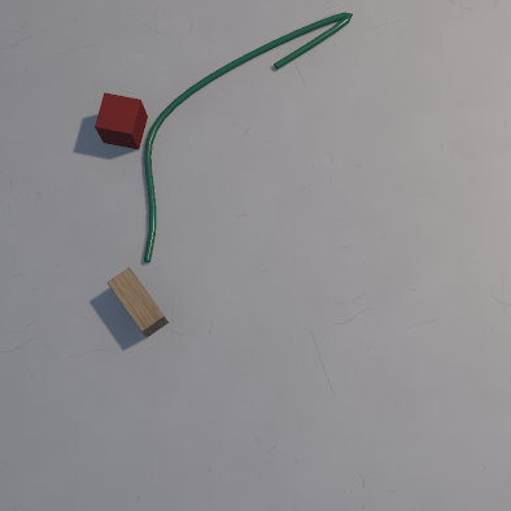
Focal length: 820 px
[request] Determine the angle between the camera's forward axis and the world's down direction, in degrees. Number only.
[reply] 17
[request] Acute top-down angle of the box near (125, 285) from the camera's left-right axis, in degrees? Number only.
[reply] 55
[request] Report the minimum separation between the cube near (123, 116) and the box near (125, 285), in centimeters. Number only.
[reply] 12
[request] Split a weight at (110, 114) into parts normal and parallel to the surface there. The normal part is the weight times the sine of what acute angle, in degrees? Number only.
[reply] 90
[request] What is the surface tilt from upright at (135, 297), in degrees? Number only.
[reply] 90
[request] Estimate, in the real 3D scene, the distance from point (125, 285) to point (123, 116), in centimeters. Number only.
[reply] 16
